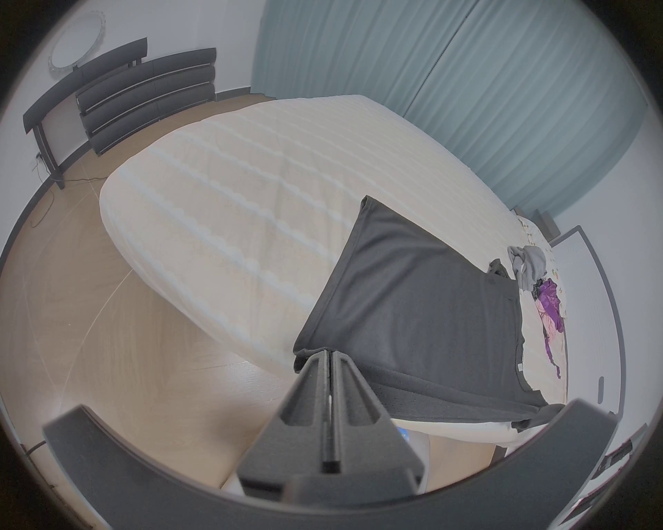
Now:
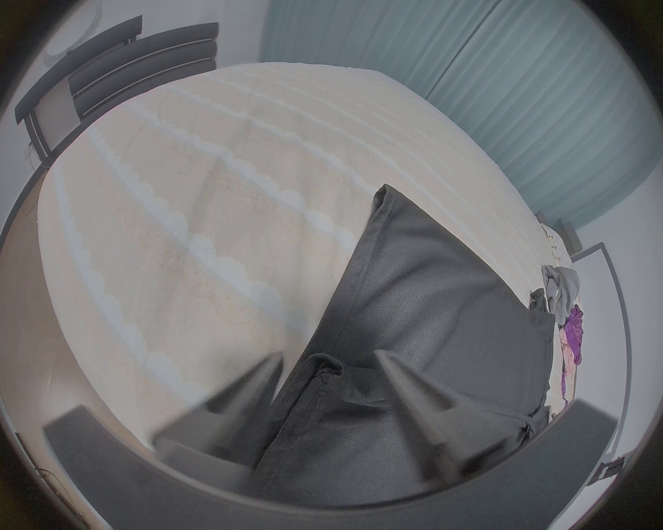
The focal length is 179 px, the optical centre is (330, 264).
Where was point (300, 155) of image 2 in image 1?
[320, 182]
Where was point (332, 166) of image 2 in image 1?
[337, 187]
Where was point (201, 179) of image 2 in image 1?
[272, 194]
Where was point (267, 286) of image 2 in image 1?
[316, 242]
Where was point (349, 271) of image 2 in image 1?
[351, 236]
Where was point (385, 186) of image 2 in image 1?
[366, 196]
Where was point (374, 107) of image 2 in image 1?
[359, 138]
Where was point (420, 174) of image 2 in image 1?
[390, 186]
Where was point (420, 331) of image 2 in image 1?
[390, 265]
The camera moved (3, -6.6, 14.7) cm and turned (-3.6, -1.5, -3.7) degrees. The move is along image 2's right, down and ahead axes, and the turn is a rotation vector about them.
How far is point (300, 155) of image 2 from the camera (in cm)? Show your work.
In image 1: (320, 182)
Lens distortion: too large to triangulate
Depth by eye ~ 16.9 cm
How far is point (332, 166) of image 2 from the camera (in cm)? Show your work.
In image 1: (337, 187)
Lens distortion: too large to triangulate
Depth by eye ~ 17.8 cm
